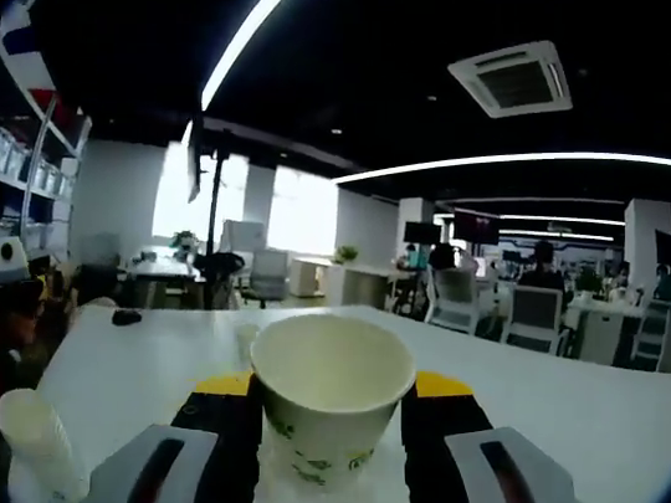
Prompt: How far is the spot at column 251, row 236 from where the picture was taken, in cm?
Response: 499.5 cm.

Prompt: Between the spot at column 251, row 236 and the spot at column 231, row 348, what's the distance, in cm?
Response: 468.0 cm.

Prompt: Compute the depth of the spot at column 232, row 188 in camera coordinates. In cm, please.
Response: 489.1 cm.

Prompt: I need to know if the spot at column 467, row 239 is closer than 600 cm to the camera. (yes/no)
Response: Yes.

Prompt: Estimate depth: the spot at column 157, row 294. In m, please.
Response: 1.997 m.

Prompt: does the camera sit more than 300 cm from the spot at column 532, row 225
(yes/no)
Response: Yes.

